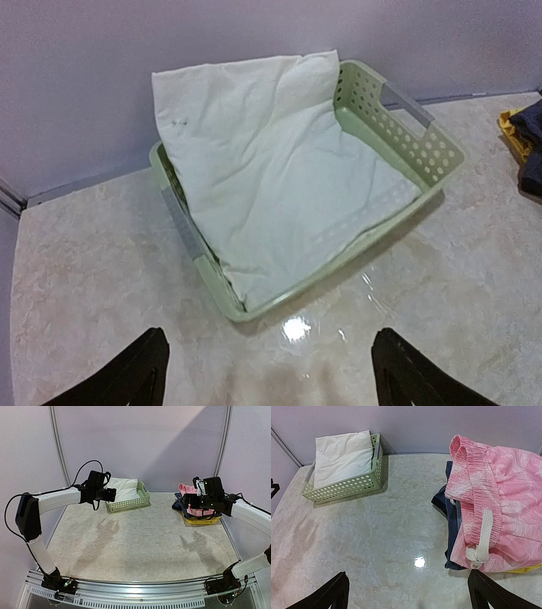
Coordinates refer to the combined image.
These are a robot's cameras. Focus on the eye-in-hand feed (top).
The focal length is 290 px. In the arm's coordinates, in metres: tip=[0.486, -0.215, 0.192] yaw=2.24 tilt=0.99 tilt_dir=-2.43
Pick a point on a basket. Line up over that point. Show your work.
Basket: pixel (423, 148)
Going straight down, the gripper lands at: (280, 354)
Gap right in the picture: about 0.178 m
Gap up in the picture: about 0.214 m
Picture right, in the arm's axes = (cos(yaw), sin(yaw)) = (cos(2.24), sin(2.24)) = (-0.620, 0.784)
Picture up, in the arm's axes = (-sin(yaw), cos(yaw)) = (-0.784, -0.620)
Move = gap right * picture right + gap up * picture up = 0.178 * (-0.620, 0.784) + 0.214 * (-0.784, -0.620) = (-0.278, 0.007) m
Target = tip + move = (0.486, -0.215) + (-0.278, 0.007) = (0.208, -0.208) m
Length of the move = sqrt((-0.278)^2 + 0.007^2) = 0.278 m
Lined up before the move (within 0.02 m)? 0.278 >= 0.02, so no
